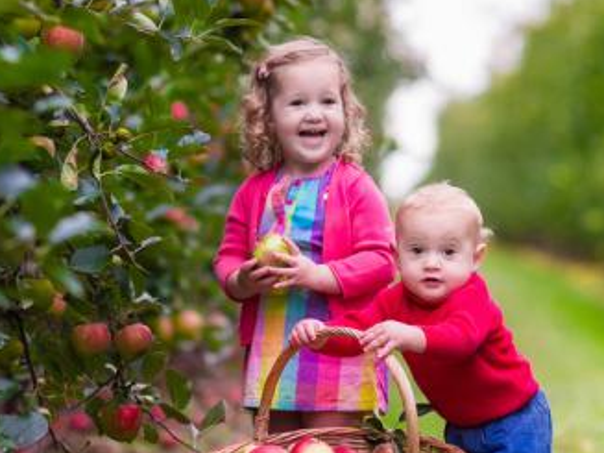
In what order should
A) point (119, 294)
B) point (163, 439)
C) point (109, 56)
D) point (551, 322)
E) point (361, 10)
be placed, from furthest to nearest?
point (551, 322)
point (361, 10)
point (163, 439)
point (109, 56)
point (119, 294)

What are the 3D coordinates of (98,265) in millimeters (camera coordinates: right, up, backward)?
(-461, -88, -2771)

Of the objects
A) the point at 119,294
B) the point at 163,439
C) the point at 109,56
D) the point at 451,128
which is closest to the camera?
the point at 119,294

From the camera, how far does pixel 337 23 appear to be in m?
8.25

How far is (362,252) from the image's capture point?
11.0 ft

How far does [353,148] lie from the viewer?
11.7ft

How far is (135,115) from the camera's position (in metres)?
3.16

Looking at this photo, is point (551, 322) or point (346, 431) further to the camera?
point (551, 322)

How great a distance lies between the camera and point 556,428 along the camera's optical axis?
713 cm

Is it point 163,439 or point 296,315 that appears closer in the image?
point 296,315

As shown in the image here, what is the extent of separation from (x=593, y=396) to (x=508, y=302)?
25.3 ft

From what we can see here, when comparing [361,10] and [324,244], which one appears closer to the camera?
[324,244]

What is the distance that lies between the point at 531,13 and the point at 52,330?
2549 centimetres

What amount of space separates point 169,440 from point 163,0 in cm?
260

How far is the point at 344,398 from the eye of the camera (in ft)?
11.5

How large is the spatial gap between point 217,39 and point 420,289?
2.77 ft

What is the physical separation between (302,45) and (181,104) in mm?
936

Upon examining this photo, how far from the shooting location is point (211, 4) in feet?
10.1

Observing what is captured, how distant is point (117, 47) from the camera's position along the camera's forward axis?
3.75 metres

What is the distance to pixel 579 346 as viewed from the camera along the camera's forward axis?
12061mm

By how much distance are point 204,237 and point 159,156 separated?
5.92ft

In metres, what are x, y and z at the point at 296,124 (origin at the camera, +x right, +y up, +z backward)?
(-0.02, 0.28, -3.41)

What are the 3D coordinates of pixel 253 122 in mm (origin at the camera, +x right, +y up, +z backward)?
(-139, 297, -3548)
